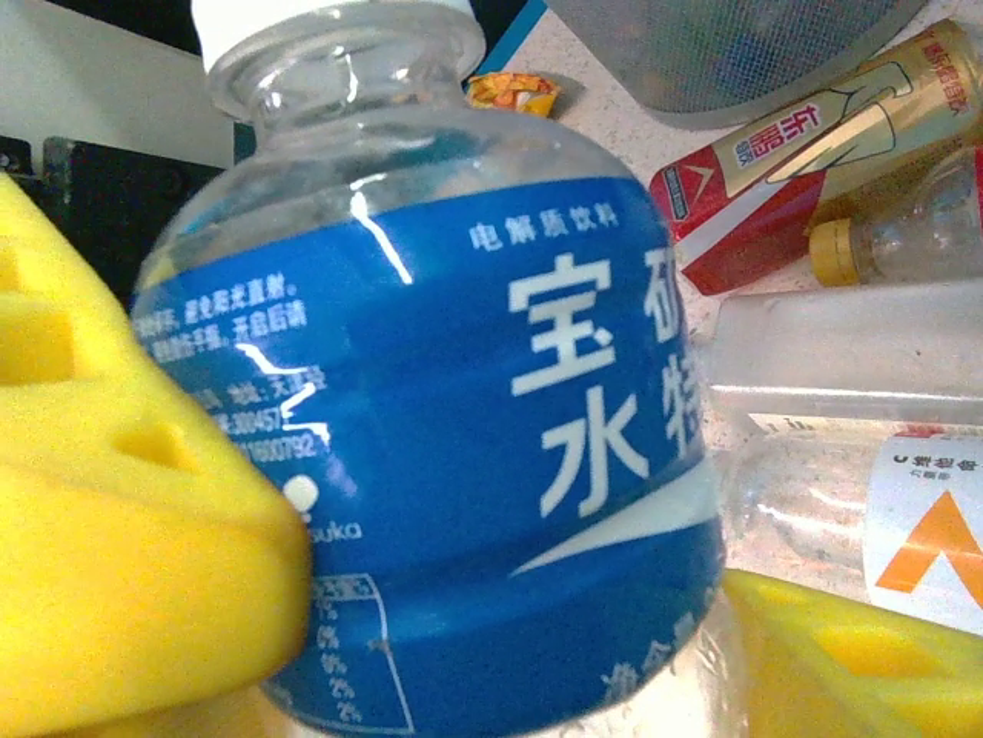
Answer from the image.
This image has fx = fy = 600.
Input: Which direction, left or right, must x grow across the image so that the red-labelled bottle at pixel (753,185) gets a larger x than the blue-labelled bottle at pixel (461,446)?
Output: Right.
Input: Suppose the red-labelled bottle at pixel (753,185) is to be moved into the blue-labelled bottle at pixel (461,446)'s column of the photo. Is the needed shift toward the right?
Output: No.
